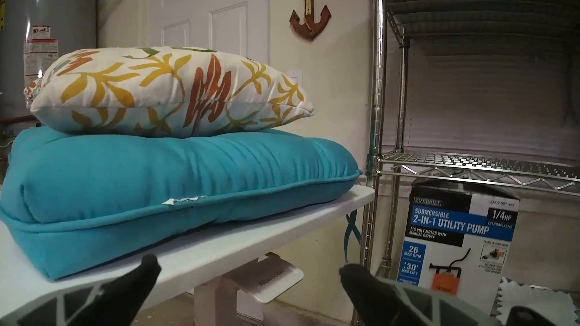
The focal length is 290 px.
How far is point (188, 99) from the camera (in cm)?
27.2
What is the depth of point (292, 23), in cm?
107.5
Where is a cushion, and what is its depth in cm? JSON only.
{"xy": [84, 201], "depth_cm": 16.6}
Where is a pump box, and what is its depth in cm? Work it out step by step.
Location: (460, 223)
Endpoints: (405, 230), (507, 253)
Size in pixels = sqrt((507 - 405)**2 + (253 - 230)**2) = 105 px
Real size ~ 19.9 cm
Depth = focal length * real size / size in pixels = 290 * 19.9 / 105 = 55.0 cm
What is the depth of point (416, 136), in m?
1.01
